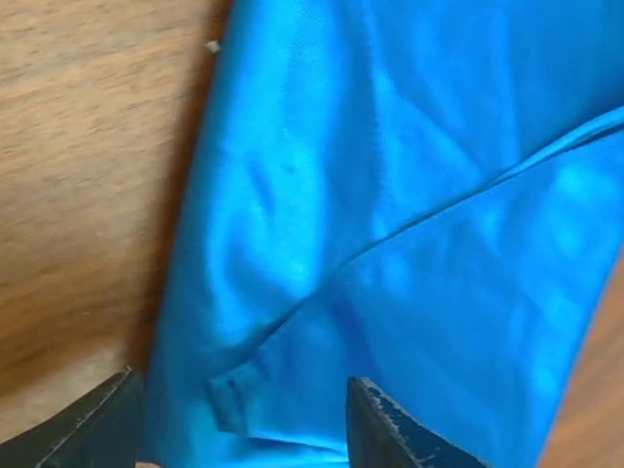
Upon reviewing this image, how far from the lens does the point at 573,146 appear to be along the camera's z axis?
0.302m

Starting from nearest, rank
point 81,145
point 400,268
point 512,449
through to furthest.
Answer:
point 81,145, point 400,268, point 512,449

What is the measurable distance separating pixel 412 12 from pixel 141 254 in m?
0.137

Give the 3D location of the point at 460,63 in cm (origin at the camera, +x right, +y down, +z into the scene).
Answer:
(6.0, -6.9, 25.3)

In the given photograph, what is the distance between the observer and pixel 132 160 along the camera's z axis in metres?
0.178

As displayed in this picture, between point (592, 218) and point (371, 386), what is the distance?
224 mm

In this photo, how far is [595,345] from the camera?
1.157ft

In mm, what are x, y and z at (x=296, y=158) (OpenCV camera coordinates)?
(-5, -23, 190)

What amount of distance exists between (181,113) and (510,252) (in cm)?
17.3

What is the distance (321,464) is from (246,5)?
147 mm

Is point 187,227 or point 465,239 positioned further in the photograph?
point 465,239

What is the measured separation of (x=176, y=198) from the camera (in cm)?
18.8

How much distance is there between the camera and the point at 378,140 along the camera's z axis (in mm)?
228

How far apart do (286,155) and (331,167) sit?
0.82 inches

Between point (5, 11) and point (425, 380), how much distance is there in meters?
0.199

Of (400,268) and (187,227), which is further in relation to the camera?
(400,268)

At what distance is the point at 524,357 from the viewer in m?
0.291

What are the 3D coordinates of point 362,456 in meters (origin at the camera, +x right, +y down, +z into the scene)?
(0.011, 0.047, 0.122)

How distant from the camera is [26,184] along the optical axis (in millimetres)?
161

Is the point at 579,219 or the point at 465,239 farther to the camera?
the point at 579,219

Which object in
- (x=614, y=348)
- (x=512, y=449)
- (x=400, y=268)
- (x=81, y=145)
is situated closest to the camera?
(x=81, y=145)

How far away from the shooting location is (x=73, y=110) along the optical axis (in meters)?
0.167

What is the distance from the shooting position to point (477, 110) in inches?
10.34
